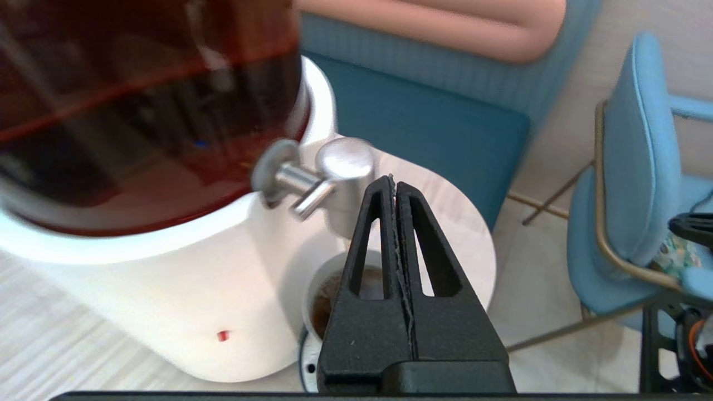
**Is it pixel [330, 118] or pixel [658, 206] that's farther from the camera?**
Comparing pixel [330, 118] with pixel [658, 206], the object at greater depth is pixel [658, 206].

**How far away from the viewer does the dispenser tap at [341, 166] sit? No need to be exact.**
Measured from the camera, the dispenser tap at [341, 166] is 17 cm away.

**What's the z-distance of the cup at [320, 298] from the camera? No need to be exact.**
From the viewpoint of this photo, the cup at [320, 298] is 26 cm away.

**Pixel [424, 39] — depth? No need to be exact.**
Pixel [424, 39] has a depth from the camera of 105 cm.

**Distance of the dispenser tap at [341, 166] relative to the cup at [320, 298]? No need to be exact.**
A string stretched from the cup at [320, 298] to the dispenser tap at [341, 166] would measure 13 cm.

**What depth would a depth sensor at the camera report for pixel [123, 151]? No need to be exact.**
Pixel [123, 151] has a depth from the camera of 16 cm.

